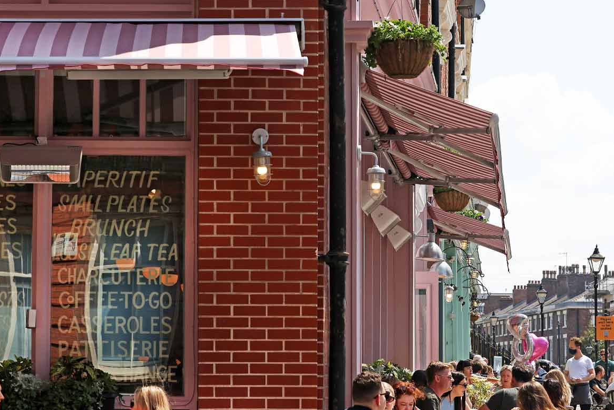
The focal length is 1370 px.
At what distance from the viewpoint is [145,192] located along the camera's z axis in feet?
35.9

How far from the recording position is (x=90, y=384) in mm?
10484

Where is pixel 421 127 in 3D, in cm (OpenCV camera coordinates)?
(124, -84, 1490)

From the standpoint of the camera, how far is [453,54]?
33116 mm

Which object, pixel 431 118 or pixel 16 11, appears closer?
pixel 16 11

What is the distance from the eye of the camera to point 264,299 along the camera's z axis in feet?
34.6

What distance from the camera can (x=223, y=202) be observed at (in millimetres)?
10560

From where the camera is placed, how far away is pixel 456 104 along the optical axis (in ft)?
45.5

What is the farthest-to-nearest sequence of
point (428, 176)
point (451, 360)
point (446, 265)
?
1. point (451, 360)
2. point (446, 265)
3. point (428, 176)

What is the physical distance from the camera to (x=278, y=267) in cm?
1055

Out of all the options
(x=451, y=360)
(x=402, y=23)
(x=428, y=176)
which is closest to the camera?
(x=402, y=23)

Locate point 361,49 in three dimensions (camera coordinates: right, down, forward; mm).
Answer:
(481, -1373, 12047)

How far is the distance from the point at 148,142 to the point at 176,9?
3.54ft

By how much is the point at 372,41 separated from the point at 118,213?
352cm

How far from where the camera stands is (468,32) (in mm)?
43272

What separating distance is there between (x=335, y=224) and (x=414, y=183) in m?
9.23

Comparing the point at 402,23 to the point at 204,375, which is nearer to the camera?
the point at 204,375

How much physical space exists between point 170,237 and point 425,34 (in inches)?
145

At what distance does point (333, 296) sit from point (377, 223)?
5.60 meters

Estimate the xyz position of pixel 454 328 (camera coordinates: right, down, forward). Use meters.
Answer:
(3.97, 3.30, 36.98)

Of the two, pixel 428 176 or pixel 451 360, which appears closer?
pixel 428 176

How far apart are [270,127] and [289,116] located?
17 cm

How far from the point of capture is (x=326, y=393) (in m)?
11.1
